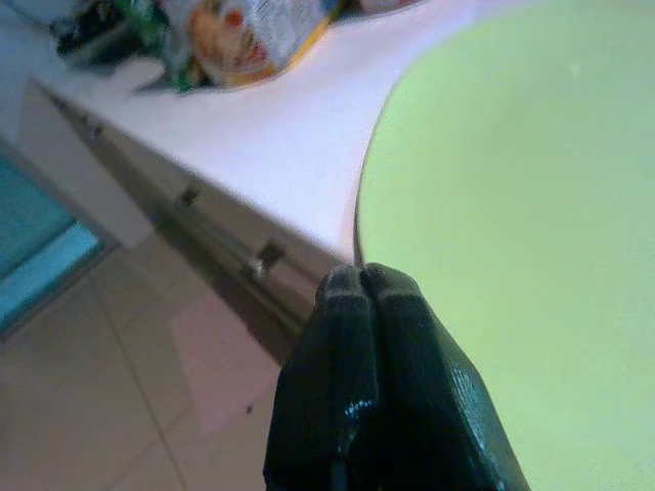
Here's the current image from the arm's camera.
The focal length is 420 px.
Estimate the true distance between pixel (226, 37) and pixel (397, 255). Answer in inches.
10.8

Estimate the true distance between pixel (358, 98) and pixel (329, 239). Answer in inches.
4.7

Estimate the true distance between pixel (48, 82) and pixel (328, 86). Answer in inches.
40.9

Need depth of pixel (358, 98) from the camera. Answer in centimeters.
25.4

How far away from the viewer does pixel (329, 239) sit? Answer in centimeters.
17.4

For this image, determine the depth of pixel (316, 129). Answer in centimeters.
24.9

